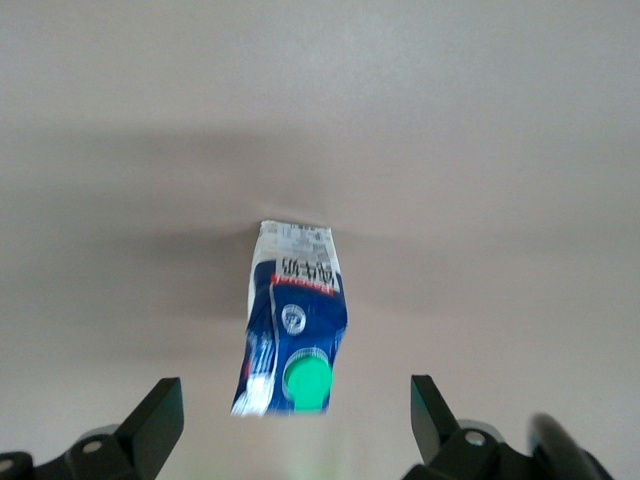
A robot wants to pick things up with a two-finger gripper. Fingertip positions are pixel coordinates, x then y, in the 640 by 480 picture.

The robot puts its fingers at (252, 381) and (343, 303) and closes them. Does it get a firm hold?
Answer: No

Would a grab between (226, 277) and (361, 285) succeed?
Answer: No

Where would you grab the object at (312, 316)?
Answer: [[225, 350], [356, 343]]

